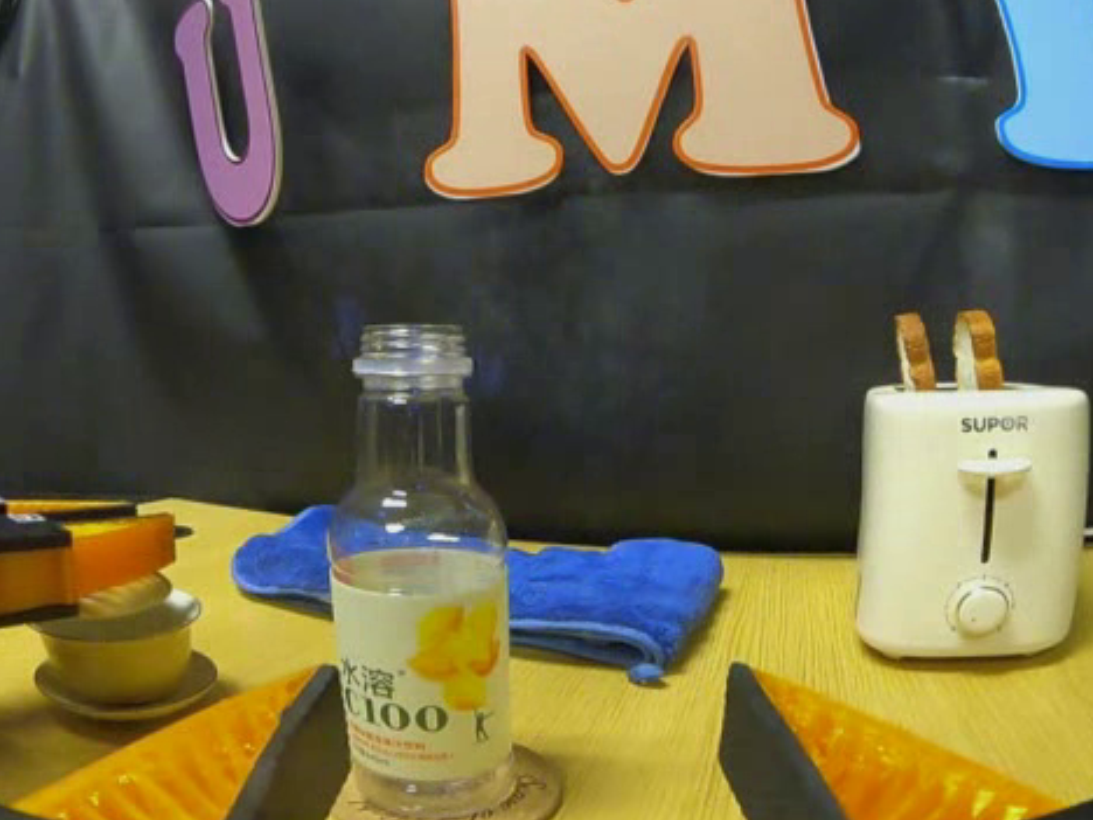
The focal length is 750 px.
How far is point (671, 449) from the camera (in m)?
0.62
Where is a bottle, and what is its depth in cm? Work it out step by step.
Pixel: (416, 524)
Opposite edges: (333, 574), (506, 569)
Span in the image = √((506 - 333)² + (574 - 569)²) = 173 px
Actual span ≈ 5.7 cm
Depth = focal length × actual span / span in the image = 750 × 5.7 / 173 = 24.7 cm
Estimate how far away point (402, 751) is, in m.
0.23
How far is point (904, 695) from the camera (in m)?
0.32
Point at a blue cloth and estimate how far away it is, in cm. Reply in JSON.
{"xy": [603, 606], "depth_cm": 41.2}
